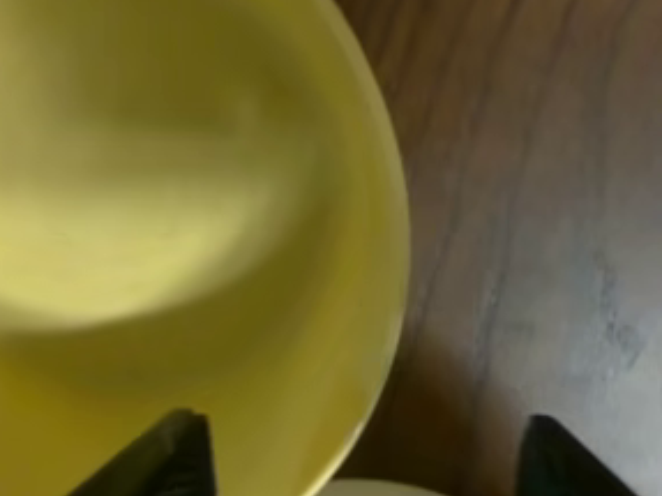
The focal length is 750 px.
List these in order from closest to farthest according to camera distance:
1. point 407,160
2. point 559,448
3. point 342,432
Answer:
1. point 559,448
2. point 342,432
3. point 407,160

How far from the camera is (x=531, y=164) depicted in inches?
5.63

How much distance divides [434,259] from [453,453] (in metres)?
0.044

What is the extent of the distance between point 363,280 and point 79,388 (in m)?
0.065

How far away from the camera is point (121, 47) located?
14.3 cm

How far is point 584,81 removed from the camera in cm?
13.7

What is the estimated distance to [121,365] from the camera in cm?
15.9

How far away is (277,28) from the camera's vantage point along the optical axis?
5.42 inches

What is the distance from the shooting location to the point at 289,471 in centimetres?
12.7

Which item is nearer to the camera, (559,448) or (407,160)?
(559,448)

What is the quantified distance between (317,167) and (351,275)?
0.022 meters

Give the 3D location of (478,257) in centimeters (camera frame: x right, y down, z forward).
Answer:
(3.0, 0.2, 15.0)

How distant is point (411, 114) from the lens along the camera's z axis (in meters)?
0.143

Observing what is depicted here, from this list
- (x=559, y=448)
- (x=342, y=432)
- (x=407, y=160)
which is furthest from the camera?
(x=407, y=160)

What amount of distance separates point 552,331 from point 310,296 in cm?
5.0

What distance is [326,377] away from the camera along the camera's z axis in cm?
13.8

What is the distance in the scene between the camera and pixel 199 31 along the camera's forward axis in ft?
0.461

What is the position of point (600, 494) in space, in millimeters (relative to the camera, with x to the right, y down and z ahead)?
(26, 24, 73)

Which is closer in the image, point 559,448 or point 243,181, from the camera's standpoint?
point 559,448

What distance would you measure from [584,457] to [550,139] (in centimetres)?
7.6

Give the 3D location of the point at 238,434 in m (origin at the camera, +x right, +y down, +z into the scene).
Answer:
(-0.017, 0.035, 0.142)

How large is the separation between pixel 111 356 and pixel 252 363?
0.102ft

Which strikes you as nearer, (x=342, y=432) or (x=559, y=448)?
(x=559, y=448)
